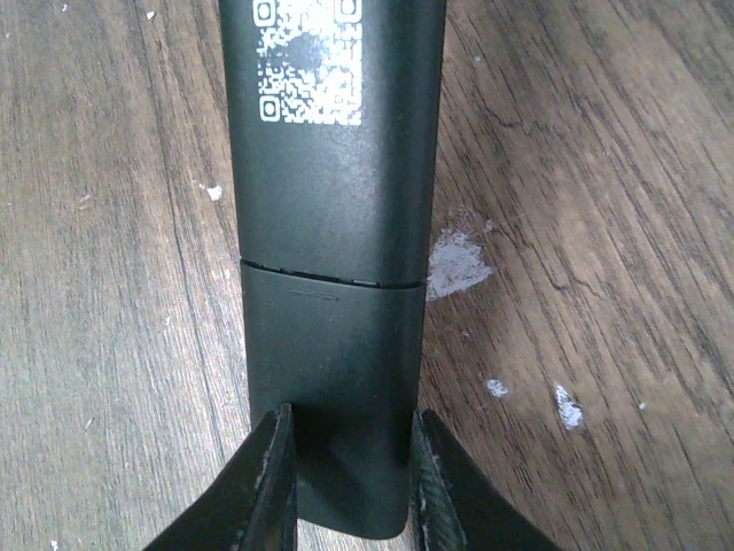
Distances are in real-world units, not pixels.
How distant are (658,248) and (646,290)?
1.1cm

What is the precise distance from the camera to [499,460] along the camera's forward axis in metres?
0.106

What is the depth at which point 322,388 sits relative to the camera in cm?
9.0

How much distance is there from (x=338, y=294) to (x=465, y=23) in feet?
0.307

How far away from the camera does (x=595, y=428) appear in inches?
4.01

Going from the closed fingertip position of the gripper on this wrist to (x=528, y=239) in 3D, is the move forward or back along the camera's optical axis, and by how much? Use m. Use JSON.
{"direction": "forward", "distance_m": 0.018}

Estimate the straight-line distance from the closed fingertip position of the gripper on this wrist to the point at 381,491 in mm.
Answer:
12

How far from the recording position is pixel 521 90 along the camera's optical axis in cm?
11.9

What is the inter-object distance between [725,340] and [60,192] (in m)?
0.205

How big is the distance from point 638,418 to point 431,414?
5.1cm

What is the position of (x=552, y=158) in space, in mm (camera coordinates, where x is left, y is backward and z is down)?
(-48, -114, -30)

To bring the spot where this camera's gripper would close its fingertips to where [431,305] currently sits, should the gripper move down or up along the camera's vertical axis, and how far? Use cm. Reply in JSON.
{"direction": "up", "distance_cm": 2.6}

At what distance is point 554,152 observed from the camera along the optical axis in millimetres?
114

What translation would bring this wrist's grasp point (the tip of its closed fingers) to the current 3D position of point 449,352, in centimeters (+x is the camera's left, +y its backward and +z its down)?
(-2.0, -1.8, -1.5)

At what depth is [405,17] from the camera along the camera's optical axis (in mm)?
67

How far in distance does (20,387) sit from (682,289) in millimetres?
200

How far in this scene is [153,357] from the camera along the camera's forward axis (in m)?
0.138

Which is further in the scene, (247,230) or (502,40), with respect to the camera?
(502,40)

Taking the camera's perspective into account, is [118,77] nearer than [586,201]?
No

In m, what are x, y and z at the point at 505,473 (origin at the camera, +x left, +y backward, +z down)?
(-0.033, -0.106, 0.047)

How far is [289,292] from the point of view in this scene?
0.086 meters

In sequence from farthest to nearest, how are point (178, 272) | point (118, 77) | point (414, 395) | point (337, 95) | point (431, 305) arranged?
1. point (118, 77)
2. point (178, 272)
3. point (431, 305)
4. point (414, 395)
5. point (337, 95)

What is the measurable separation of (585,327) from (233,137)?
0.291 ft

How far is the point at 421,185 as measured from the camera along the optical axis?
7.8 centimetres

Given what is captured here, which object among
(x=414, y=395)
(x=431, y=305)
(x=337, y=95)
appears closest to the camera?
(x=337, y=95)

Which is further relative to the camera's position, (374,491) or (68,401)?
(68,401)

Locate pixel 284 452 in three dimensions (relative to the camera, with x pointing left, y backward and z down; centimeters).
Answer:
(1.4, -7.7, 3.1)
